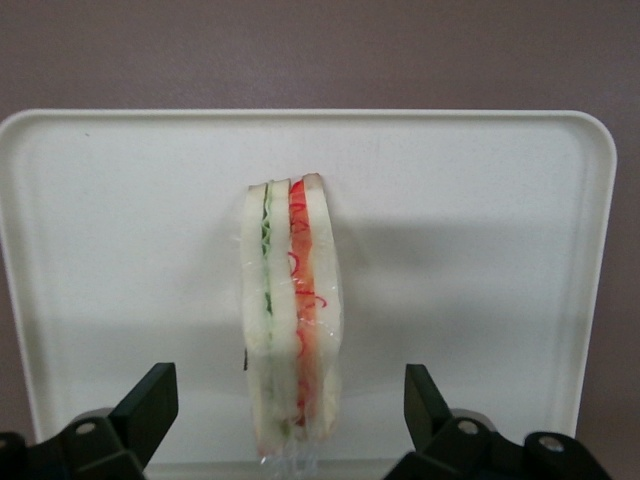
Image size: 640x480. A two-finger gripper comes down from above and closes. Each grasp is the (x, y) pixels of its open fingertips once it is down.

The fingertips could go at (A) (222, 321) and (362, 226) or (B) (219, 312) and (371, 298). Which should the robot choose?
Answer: B

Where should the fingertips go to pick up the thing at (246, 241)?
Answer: [[227, 310], [362, 298]]

